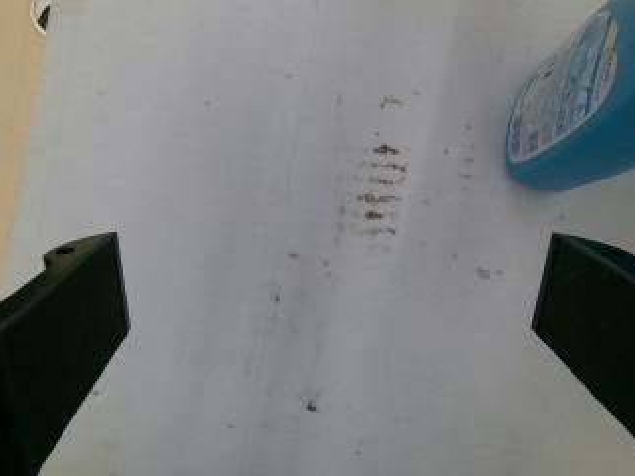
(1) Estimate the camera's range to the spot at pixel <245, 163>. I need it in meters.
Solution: 0.298 m
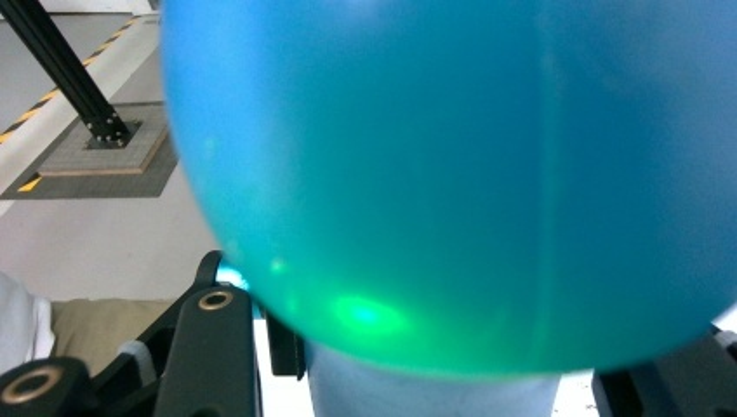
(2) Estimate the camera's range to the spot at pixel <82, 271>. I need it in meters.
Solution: 1.087 m
